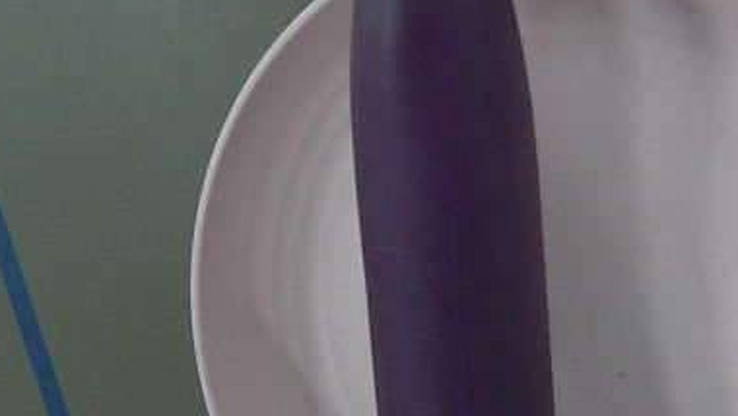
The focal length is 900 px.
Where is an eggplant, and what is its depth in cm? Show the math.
Position in the image: (447, 199)
Edge pixels: (362, 239), (540, 226)
Size in pixels = sqrt((540 - 362)^2 + (239 - 226)^2) = 178 px
Real size ≈ 3.9 cm
Distance = focal length * real size / size in pixels = 900 * 3.9 / 178 = 19.7 cm
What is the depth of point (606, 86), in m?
0.219
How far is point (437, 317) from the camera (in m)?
0.189
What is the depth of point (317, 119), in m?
0.245
